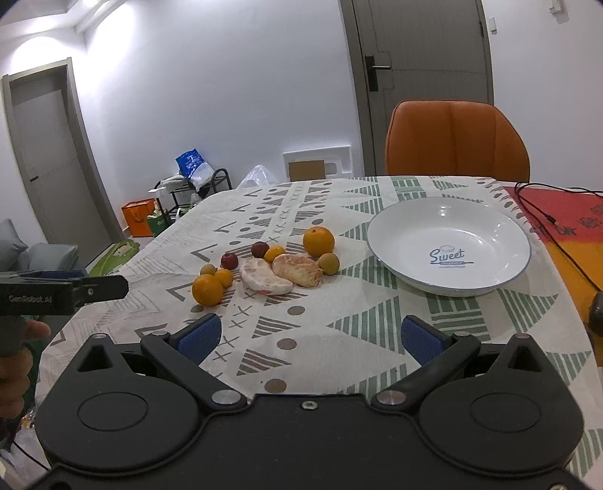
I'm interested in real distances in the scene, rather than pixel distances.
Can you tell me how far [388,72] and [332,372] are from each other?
67.11 inches

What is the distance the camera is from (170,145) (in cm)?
195.2

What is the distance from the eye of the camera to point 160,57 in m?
1.535

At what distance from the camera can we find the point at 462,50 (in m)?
1.179

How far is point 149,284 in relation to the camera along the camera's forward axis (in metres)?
0.379

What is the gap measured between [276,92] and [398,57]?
2.635 feet

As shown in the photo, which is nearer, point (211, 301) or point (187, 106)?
point (211, 301)

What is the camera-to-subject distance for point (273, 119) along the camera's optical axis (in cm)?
171.5

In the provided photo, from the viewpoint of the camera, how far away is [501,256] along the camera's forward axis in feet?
0.933

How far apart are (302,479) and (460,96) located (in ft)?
6.134

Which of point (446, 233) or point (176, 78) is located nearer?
point (446, 233)

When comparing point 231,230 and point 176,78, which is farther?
point 176,78

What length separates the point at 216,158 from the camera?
1.952m

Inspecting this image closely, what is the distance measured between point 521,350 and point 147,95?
2.504 metres

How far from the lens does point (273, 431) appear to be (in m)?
0.046

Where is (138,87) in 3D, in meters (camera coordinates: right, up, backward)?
(-1.411, 1.323, -1.699)

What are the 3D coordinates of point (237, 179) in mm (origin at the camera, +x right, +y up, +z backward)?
(-544, 520, -2013)
